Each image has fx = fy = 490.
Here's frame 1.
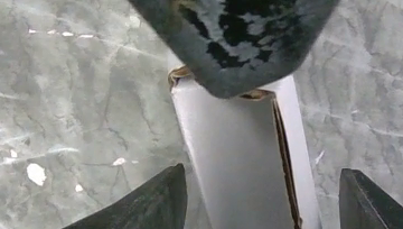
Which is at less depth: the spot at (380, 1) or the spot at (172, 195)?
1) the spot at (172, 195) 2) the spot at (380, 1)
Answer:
1) the spot at (172, 195)
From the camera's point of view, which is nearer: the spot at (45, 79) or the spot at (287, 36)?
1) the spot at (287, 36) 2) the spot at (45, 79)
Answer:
1) the spot at (287, 36)
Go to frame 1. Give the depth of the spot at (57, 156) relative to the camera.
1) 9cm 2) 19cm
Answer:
2) 19cm
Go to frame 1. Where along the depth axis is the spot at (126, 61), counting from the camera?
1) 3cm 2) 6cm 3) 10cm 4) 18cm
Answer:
4) 18cm
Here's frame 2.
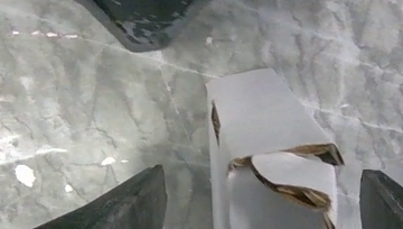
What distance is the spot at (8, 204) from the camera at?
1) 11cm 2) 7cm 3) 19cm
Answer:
3) 19cm
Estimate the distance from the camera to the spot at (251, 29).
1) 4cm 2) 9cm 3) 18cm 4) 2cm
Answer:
3) 18cm
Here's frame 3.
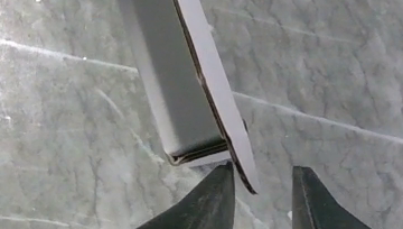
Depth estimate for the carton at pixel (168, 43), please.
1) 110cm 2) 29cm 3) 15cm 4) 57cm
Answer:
3) 15cm
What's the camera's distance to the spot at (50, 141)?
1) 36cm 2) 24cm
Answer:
2) 24cm
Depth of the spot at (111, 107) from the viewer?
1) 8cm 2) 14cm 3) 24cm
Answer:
3) 24cm
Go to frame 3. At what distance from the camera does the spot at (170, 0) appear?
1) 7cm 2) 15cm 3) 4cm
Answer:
2) 15cm
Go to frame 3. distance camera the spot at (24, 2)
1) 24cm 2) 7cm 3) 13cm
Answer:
1) 24cm
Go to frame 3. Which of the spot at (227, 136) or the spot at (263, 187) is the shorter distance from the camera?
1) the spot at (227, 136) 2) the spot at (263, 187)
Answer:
1) the spot at (227, 136)
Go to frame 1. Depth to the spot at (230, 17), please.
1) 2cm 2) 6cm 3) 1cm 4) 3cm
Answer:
2) 6cm
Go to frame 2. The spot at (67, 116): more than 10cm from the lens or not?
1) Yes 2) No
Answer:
1) Yes
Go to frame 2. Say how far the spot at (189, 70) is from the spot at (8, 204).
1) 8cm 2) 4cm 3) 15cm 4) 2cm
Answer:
1) 8cm
